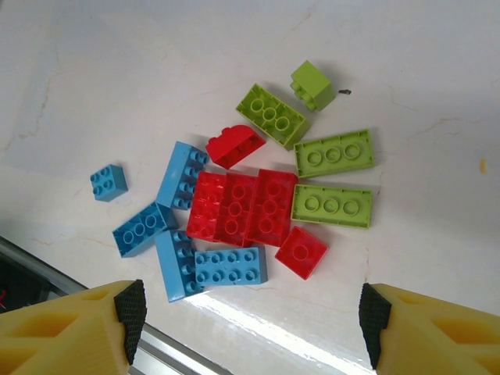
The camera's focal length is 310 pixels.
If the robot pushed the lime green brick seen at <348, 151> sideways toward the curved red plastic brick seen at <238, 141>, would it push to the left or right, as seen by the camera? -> left
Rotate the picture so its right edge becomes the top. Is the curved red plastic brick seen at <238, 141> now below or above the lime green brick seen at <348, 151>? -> below
